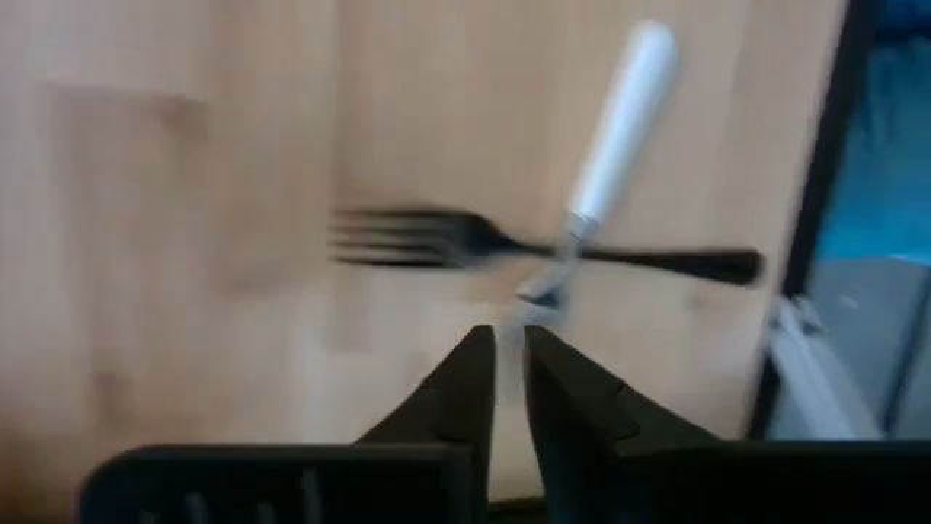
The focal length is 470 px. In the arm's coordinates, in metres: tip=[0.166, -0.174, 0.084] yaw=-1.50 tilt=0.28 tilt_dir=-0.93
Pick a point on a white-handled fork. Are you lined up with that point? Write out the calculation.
White-handled fork: pixel (618, 124)
Going straight down, the gripper lands at: (441, 269)
Error right in the picture ≈ 0.076 m
Error up in the picture ≈ 0.060 m
Picture right, in the arm's axes = (cos(yaw), sin(yaw)) = (cos(-1.50), sin(-1.50)) = (0.071, -0.997)
Picture up, in the arm's axes = (-sin(yaw), cos(yaw)) = (0.997, 0.071)
Move = error right · picture right + error up · picture up = 0.076 · (0.071, -0.997) + 0.060 · (0.997, 0.071) = (0.065, -0.072) m
New position = tip + move = (0.166, -0.174) + (0.065, -0.072) = (0.231, -0.246) m
Length of the move = √(0.065² + (-0.072)²) = 0.097 m
Lined up (within 0.02 m)? 0.097 ≥ 0.02, so no
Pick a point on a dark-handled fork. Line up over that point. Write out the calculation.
Dark-handled fork: pixel (435, 239)
Going straight down, the gripper lands at: (441, 269)
Error right in the picture ≈ -0.002 m
Error up in the picture ≈ 0.013 m
Picture right, in the arm's axes = (cos(yaw), sin(yaw)) = (cos(-1.50), sin(-1.50)) = (0.071, -0.997)
Picture up, in the arm's axes = (-sin(yaw), cos(yaw)) = (0.997, 0.071)
Move = error right · picture right + error up · picture up = -0.002 · (0.071, -0.997) + 0.013 · (0.997, 0.071) = (0.013, 0.003) m
New position = tip + move = (0.166, -0.174) + (0.013, 0.003) = (0.179, -0.171) m
Length of the move = √(0.013² + 0.003²) = 0.013 m
Lined up before the move (within 0.02 m)? 0.013 < 0.02, so yes
